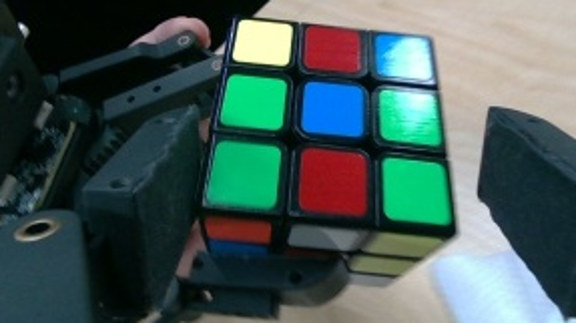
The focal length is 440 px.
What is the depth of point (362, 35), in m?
0.12
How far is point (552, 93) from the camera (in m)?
0.26
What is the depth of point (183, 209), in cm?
8.2
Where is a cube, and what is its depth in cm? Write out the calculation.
Location: (334, 109)
Edges: (210, 138), (449, 165)
Span in the image = √((449 − 210)² + (165 − 138)²) = 241 px
Physical span ≈ 5.5 cm
Distance = focal length × physical span ÷ span in the image = 440 × 5.5 ÷ 241 = 10.0 cm
